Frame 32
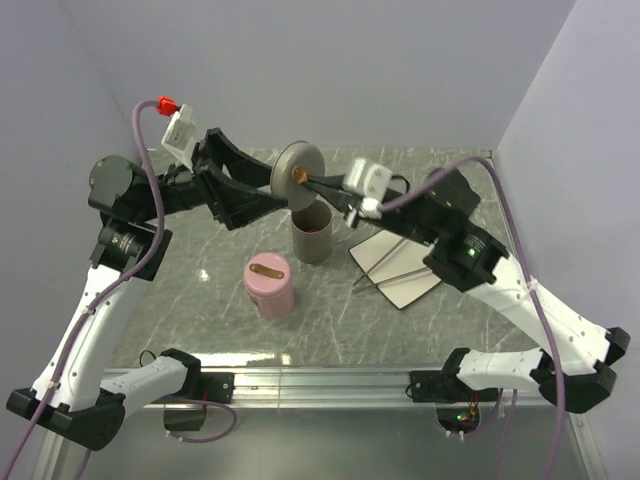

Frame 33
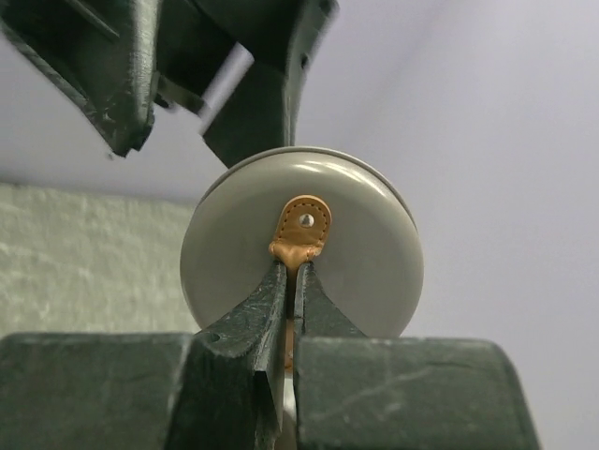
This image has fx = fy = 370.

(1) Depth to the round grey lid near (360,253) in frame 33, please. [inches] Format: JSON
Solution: {"value_in": 5.7}
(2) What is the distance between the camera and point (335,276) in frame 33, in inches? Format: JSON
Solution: {"value_in": 5.8}
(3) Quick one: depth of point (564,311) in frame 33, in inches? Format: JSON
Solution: {"value_in": 21.2}
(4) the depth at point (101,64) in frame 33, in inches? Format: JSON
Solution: {"value_in": 4.5}
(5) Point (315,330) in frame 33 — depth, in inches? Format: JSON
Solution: {"value_in": 3.1}
